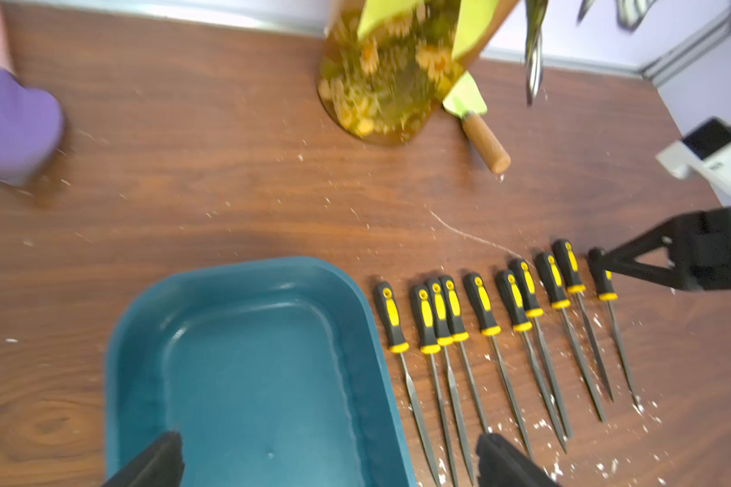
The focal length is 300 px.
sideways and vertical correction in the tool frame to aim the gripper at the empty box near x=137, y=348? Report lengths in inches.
Left by 4.9 inches, down by 1.9 inches.
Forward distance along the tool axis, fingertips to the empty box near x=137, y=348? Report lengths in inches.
~3.7 inches.
